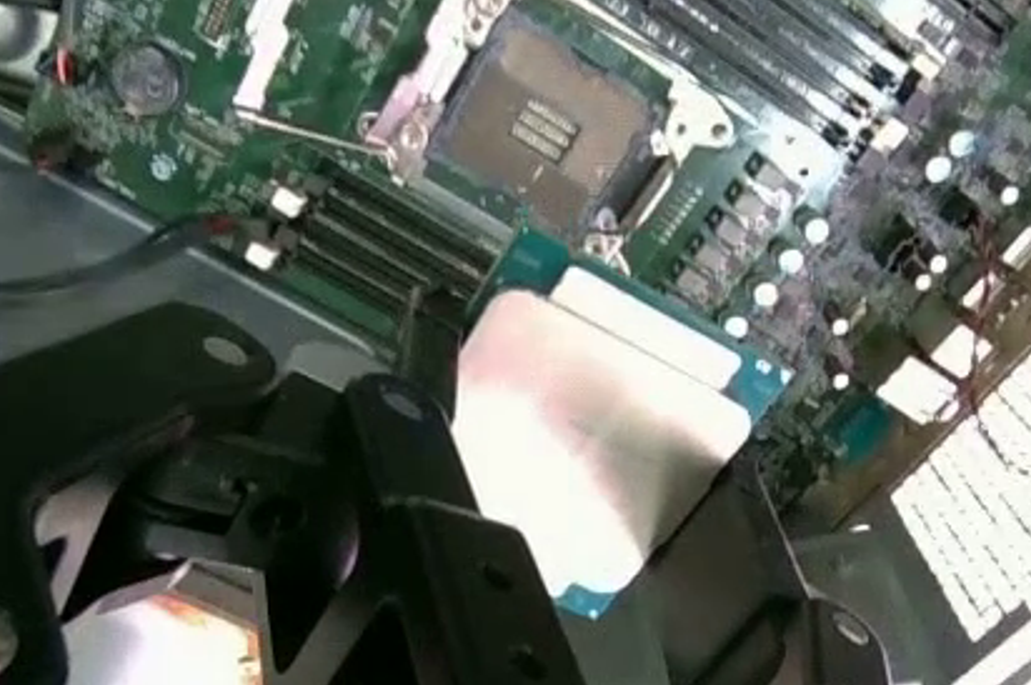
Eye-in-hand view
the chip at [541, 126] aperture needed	55 mm
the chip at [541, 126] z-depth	307 mm
